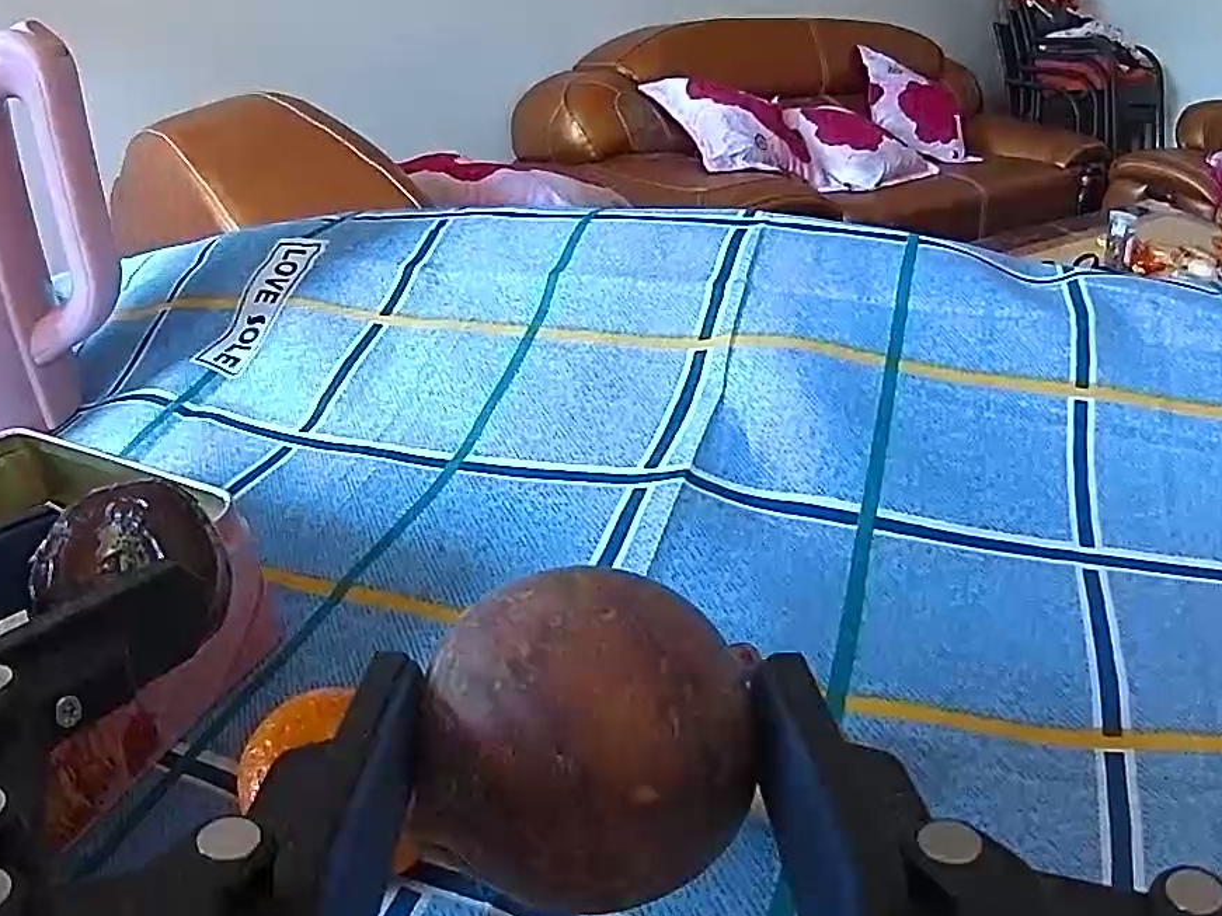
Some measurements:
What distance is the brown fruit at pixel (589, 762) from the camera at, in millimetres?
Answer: approx. 95 mm
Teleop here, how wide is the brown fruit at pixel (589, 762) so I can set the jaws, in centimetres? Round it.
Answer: approx. 4 cm
